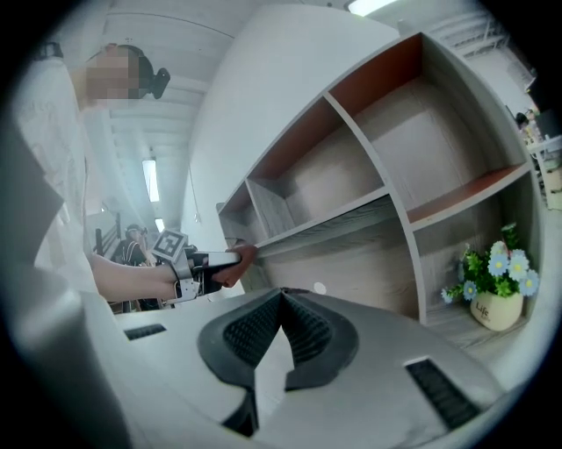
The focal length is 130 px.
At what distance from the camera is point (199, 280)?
0.779 ft

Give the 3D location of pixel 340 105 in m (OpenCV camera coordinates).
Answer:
(0.106, -0.208, 0.179)

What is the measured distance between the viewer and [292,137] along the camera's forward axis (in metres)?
0.296

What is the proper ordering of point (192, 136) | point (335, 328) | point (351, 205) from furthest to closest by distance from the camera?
point (192, 136) > point (351, 205) > point (335, 328)

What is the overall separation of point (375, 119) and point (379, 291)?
1.478 feet

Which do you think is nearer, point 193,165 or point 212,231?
point 212,231

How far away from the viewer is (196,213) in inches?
60.27

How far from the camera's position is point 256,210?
0.391 meters

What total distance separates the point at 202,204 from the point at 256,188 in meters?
1.224

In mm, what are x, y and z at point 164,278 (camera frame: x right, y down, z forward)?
(-228, 111, 199)

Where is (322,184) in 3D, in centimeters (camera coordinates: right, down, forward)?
(12.3, -11.1, 37.3)

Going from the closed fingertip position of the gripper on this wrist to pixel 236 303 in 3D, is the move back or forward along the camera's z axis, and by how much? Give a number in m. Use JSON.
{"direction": "back", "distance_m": 0.029}

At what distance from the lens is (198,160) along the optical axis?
1305 millimetres

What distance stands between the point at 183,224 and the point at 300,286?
3524 mm

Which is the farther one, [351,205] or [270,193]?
[270,193]

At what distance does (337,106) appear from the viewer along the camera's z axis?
18.2 centimetres

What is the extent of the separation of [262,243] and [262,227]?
5.0 centimetres

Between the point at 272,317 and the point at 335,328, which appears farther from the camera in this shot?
the point at 272,317

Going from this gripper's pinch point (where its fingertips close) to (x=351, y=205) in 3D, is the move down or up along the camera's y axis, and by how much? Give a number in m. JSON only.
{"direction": "up", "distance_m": 0.081}

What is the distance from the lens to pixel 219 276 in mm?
258

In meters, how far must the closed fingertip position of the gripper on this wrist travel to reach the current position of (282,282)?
0.515

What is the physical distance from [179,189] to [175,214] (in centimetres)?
113.7

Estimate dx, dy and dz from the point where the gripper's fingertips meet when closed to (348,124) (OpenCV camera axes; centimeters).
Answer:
(12.1, -22.0, 7.4)

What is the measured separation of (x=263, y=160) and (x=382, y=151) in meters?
0.307

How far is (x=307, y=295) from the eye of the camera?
3.67 inches

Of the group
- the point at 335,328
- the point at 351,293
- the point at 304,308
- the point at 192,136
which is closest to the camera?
the point at 335,328

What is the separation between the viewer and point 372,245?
0.299 metres
